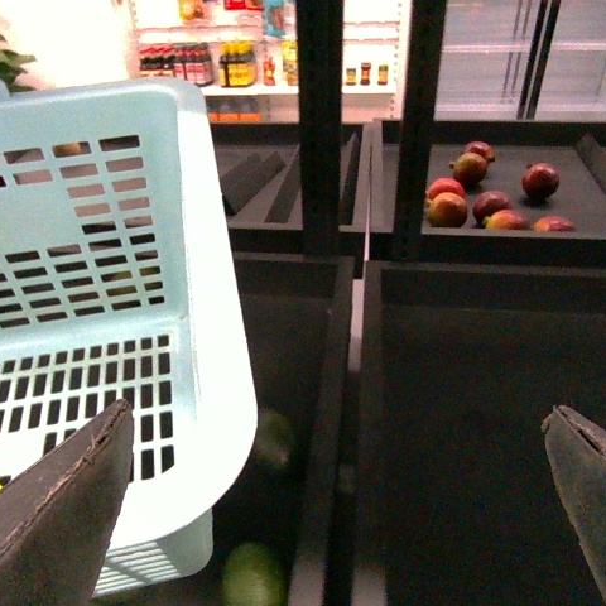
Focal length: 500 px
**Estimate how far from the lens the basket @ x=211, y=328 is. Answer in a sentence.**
The distance from the camera to the basket @ x=211, y=328 is 7.3 in.

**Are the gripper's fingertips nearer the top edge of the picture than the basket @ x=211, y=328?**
No.

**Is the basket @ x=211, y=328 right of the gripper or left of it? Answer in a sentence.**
In this image, the basket @ x=211, y=328 sits on the gripper's left.

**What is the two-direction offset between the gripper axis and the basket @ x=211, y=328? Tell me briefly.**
Go 1.6 in left and 1.2 in down.

